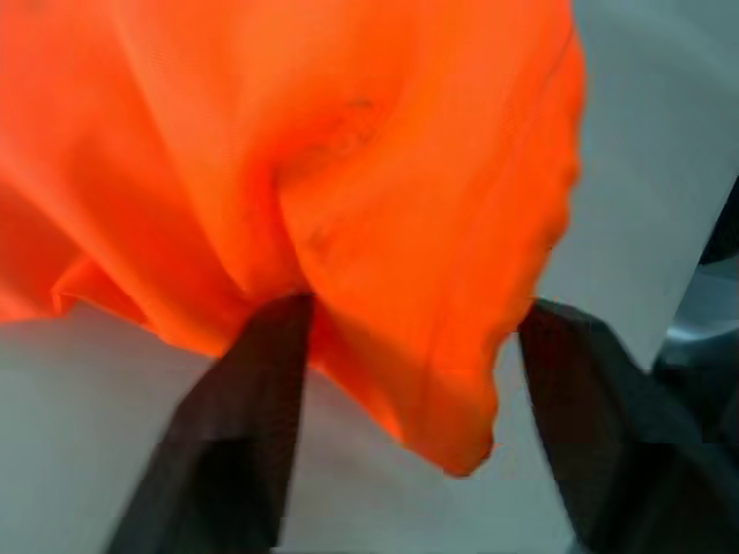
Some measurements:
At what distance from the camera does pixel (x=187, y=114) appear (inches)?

~3.0 inches

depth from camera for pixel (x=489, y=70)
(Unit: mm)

~73 millimetres

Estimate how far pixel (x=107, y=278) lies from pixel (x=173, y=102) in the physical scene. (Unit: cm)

~4.2 centimetres

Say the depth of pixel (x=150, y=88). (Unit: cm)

~7.7 centimetres

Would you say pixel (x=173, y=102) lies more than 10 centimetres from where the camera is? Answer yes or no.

no

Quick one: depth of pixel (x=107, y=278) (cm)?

~9.6 centimetres

